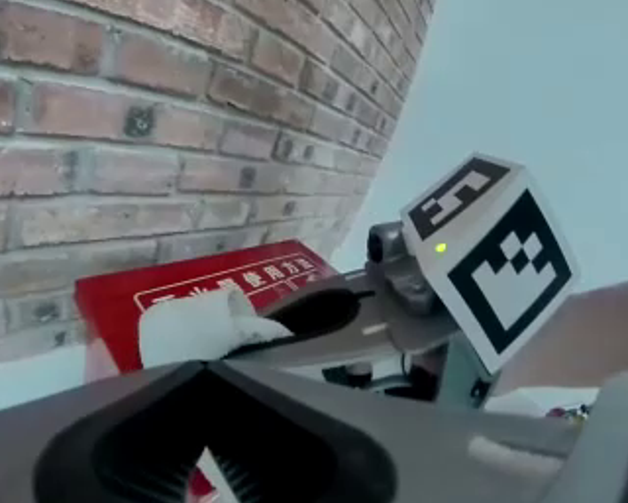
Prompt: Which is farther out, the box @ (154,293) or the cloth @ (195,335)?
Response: The box.

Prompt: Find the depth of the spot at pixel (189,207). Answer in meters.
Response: Around 0.373 m.

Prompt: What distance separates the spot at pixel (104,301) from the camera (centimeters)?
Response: That's 19.5 cm.

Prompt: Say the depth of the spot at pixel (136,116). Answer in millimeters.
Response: Close to 240 mm.

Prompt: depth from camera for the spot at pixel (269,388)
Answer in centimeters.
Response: Somewhere near 9.2 cm.

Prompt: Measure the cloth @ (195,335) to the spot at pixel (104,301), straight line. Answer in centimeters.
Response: Close to 10.4 cm.

